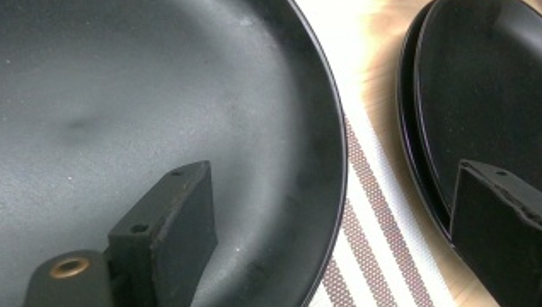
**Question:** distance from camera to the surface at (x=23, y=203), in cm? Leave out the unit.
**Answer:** 13.4

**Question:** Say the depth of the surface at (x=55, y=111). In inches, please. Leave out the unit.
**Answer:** 5.8

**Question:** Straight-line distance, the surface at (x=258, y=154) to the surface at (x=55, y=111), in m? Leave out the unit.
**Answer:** 0.080

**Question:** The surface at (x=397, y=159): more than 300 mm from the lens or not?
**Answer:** no

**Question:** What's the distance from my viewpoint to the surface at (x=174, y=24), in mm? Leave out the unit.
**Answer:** 170

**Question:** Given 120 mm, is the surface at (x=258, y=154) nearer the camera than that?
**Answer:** no

